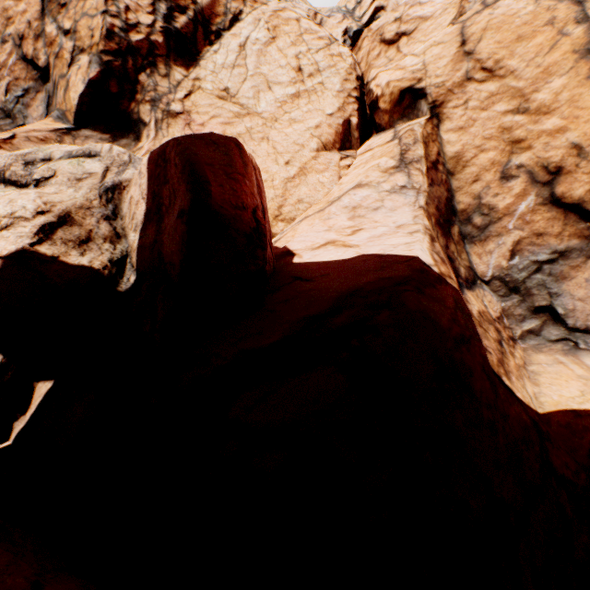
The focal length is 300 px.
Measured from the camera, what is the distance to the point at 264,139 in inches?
596

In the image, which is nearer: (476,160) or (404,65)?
(476,160)

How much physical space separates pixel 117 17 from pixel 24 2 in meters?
6.82

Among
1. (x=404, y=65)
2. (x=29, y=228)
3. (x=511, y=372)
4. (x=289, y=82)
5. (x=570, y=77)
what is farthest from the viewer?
(x=289, y=82)

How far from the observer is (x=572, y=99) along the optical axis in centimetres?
1200

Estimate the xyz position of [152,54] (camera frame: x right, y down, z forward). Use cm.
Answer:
(-744, -1255, 1541)

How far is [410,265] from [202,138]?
5.02m

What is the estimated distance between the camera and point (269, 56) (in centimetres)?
1761

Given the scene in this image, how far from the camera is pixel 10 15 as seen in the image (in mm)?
16703

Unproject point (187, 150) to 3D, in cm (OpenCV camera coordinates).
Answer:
(-191, -257, 525)

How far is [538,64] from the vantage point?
1270 centimetres

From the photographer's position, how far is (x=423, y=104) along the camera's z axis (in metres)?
14.5

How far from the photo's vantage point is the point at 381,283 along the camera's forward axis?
5852mm

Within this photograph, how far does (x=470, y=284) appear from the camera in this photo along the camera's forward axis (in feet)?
39.3

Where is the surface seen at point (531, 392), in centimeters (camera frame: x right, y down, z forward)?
(725, 298, 905)

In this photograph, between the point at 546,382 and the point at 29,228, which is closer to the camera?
the point at 29,228

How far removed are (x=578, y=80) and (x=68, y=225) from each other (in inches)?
740

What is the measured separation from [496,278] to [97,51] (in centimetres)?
2166

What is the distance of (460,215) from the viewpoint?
44.3ft

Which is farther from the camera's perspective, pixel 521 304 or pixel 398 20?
pixel 398 20

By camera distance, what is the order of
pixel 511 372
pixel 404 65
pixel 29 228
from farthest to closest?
pixel 404 65 > pixel 511 372 > pixel 29 228

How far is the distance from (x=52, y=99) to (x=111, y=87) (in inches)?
164

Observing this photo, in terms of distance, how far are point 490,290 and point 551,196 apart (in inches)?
176
